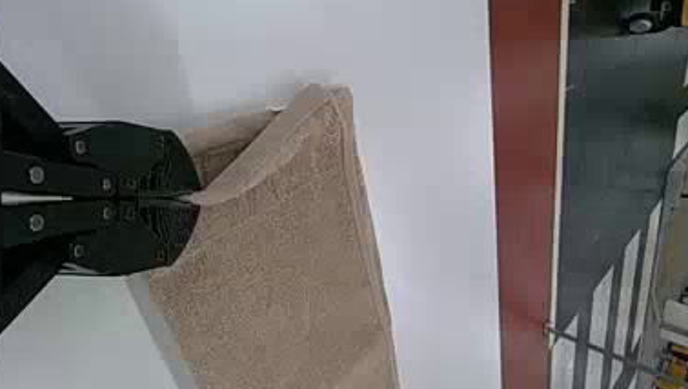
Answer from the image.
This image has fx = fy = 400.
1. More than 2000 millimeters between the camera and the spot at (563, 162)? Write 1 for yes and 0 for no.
1
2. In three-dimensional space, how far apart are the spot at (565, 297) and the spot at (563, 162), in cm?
124.1
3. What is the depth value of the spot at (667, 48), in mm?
4179
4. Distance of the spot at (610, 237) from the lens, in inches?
157.0
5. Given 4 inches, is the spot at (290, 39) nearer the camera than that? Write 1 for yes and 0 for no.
0
